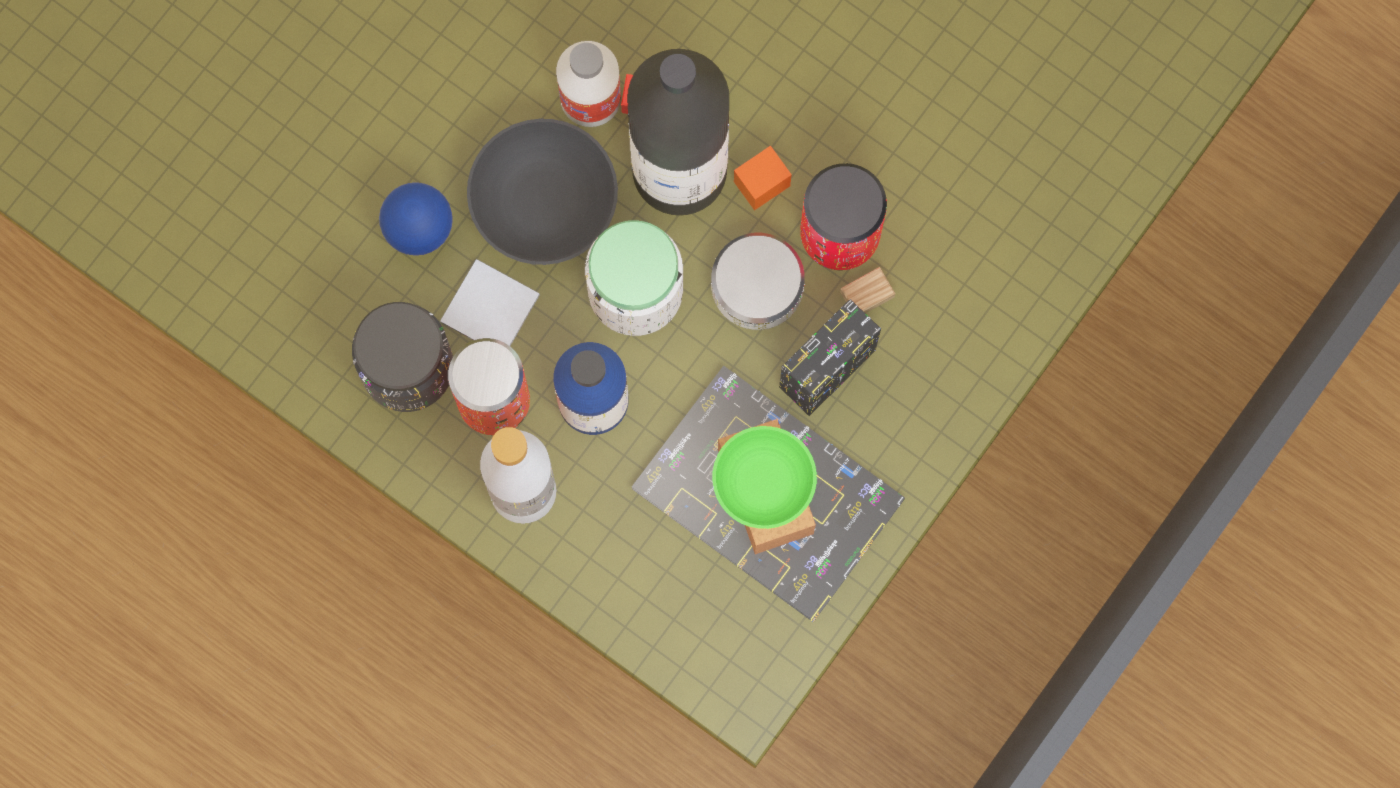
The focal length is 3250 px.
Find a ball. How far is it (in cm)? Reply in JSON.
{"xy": [415, 219], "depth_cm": 293.6}
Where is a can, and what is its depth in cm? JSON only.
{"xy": [843, 216], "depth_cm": 289.1}
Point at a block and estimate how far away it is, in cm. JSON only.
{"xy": [869, 290], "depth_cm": 297.4}
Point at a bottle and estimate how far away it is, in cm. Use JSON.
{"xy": [589, 83], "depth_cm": 292.3}
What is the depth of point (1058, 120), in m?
3.023
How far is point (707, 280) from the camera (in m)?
2.993
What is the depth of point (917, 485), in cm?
295.6
